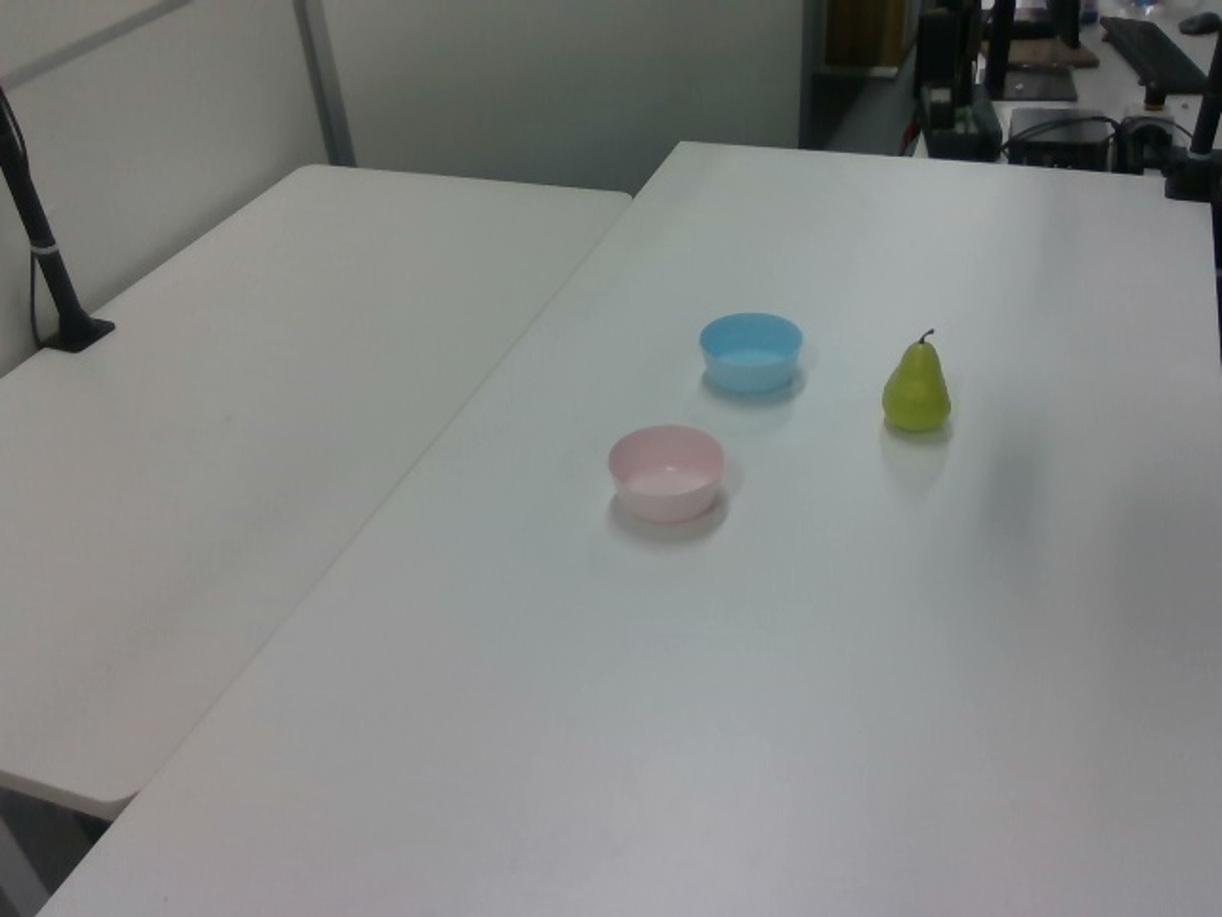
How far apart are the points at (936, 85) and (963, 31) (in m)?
0.057
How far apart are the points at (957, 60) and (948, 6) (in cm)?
4.5
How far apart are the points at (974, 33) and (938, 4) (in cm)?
7.1
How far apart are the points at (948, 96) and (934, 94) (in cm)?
1.2
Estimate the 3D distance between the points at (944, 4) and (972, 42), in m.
0.081
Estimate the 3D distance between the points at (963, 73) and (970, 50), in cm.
2.5
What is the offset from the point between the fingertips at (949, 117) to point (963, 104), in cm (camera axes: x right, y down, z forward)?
2.2, -2.2, 3.1
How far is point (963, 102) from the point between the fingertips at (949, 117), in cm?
4.4
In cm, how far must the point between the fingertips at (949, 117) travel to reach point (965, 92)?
4.6
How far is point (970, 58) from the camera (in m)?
1.082
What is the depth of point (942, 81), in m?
0.992
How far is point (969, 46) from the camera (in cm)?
106.8
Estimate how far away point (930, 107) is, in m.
1.029
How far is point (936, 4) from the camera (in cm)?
99.8
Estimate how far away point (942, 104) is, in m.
1.017
